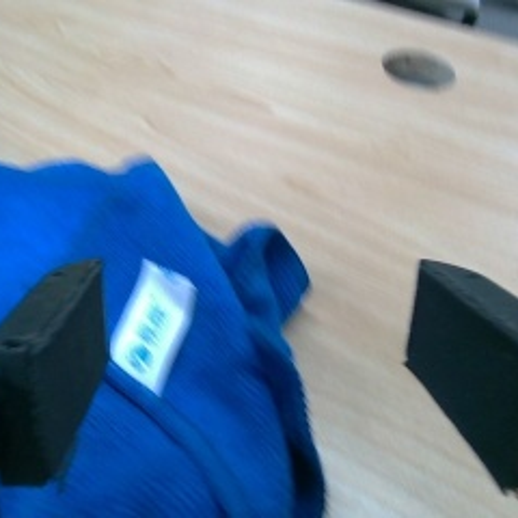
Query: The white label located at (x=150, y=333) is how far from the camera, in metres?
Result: 0.17 m.
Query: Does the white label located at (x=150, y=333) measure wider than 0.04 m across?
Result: No.
